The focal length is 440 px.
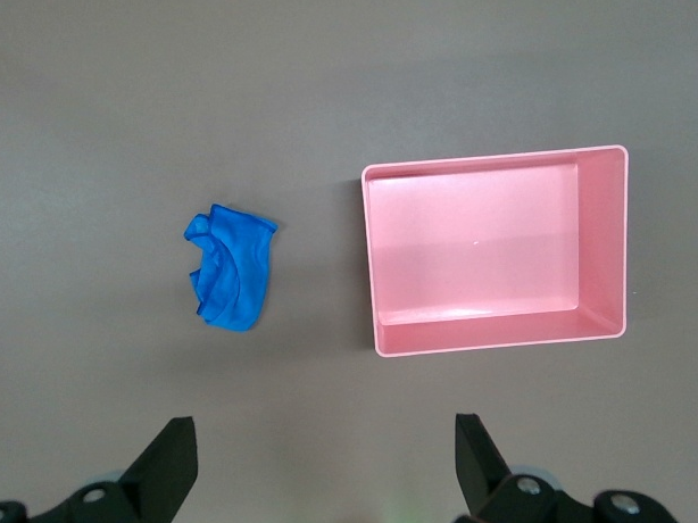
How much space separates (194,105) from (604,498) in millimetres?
638

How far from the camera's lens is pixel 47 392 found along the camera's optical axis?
0.68 m

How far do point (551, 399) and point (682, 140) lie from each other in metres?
0.42

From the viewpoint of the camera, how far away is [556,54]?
0.59 metres

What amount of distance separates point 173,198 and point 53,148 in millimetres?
179

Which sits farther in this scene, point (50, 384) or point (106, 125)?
point (50, 384)

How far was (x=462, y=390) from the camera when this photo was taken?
2.182 ft

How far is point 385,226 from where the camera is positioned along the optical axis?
63.1cm

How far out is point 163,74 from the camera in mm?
603

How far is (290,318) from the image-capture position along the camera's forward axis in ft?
2.15

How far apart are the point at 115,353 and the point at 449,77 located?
0.63 m

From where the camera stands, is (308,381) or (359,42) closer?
(359,42)

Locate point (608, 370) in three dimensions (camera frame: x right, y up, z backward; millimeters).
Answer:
(395, -165, -657)

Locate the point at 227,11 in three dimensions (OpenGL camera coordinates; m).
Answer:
(-0.162, 0.335, -0.589)

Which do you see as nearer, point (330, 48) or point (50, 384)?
point (330, 48)

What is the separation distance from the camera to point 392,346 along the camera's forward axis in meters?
0.58

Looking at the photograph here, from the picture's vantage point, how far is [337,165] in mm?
618

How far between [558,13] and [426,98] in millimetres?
207

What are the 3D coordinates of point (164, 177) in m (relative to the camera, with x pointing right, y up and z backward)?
(-0.262, 0.118, -0.625)

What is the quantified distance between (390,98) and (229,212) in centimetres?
27.2

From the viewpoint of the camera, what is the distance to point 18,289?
25.64 inches
